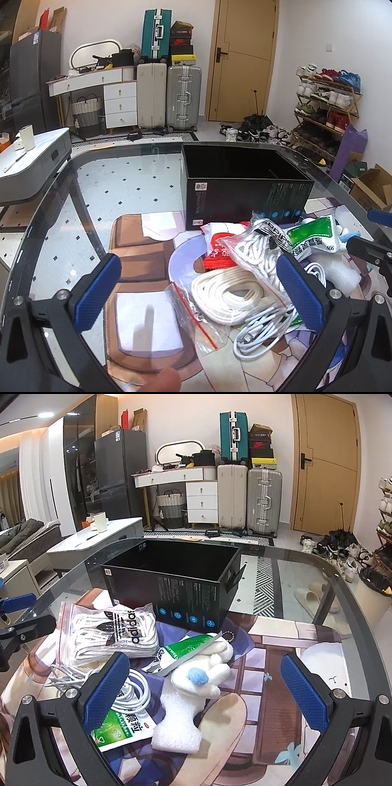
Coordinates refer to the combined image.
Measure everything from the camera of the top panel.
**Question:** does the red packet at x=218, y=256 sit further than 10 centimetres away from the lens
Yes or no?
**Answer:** yes

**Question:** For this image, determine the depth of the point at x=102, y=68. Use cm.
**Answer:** 136.0

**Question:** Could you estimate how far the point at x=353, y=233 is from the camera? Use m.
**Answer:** 0.158

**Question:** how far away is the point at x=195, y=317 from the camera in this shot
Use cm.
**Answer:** 13.6

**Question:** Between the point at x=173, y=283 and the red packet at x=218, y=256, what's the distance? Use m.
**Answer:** 0.055

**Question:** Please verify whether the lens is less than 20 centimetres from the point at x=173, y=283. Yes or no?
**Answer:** yes

